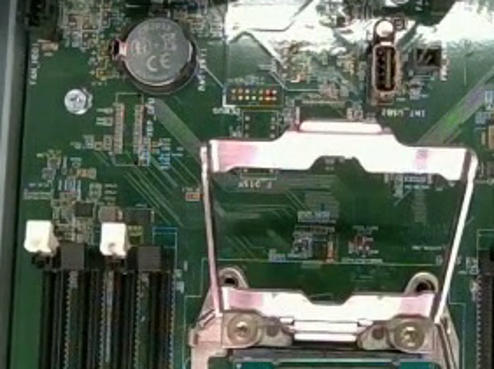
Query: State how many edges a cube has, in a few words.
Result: Twelve edges.
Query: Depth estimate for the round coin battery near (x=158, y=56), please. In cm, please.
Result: Around 20.0 cm
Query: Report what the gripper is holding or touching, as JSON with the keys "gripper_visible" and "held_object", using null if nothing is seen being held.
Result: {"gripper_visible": false, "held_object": null}
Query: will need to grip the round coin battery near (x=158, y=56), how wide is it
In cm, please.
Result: Around 2.1 cm
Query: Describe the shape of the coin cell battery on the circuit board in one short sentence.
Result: The coin cell battery is a flat, round disc.
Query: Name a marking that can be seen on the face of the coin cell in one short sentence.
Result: The coin cell has a CE mark on its face.
